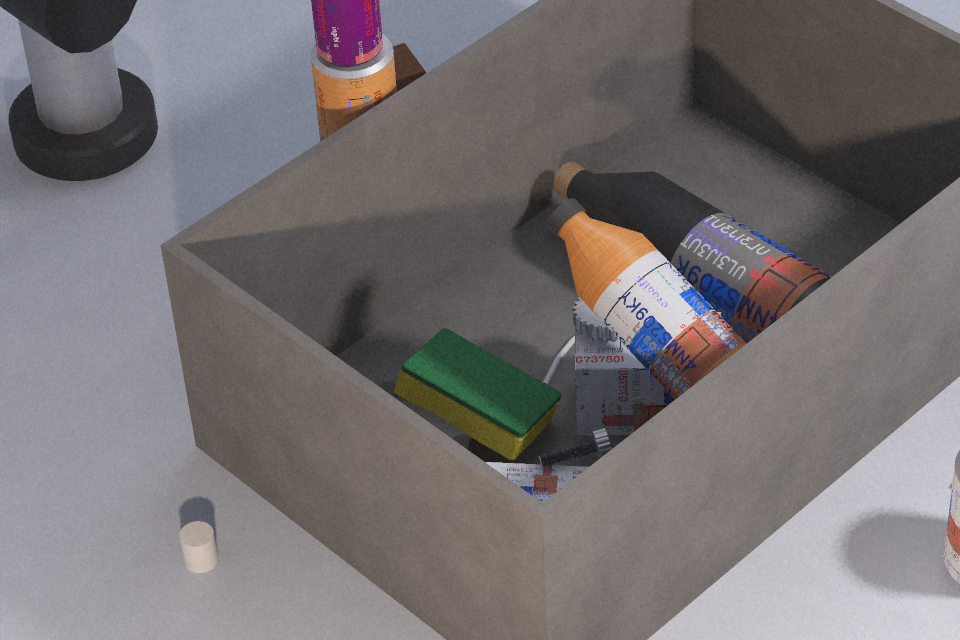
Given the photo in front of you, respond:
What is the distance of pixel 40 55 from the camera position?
2259 millimetres

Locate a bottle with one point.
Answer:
[643, 300]

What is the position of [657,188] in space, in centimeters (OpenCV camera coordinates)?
(14.7, -10.9, 213.8)

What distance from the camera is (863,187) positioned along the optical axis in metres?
2.242

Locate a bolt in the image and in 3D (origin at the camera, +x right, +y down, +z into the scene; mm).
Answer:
[581, 450], at (77, 99, 1948)

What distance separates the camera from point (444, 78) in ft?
6.772

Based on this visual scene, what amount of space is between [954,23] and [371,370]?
696mm

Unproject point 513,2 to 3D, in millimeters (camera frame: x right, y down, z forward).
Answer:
(32, -307, 2485)

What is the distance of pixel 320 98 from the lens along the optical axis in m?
2.059

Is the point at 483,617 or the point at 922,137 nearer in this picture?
the point at 483,617

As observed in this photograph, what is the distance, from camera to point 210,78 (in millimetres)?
2421

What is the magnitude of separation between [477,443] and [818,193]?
0.416 m

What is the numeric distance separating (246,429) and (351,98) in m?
0.277

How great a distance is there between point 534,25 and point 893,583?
0.545 meters

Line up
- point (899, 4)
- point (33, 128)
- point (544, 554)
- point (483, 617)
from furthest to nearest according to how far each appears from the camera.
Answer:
point (33, 128) → point (899, 4) → point (483, 617) → point (544, 554)

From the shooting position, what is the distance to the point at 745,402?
1.844 metres

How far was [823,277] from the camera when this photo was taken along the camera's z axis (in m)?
2.057

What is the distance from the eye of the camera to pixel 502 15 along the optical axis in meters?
2.471

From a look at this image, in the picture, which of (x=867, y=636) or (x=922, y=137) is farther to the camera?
(x=922, y=137)
